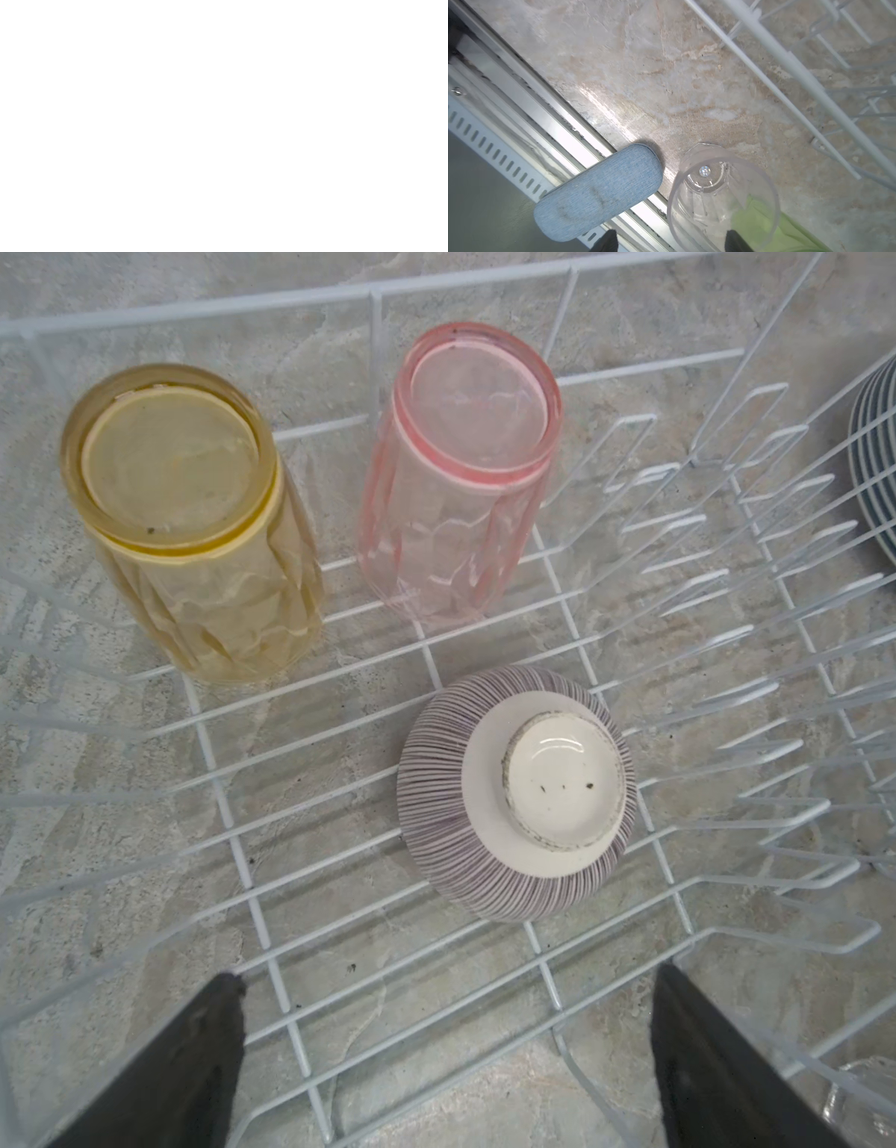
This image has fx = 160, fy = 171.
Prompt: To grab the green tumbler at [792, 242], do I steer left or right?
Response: right

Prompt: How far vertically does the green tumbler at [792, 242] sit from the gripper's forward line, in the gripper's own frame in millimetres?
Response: down 40

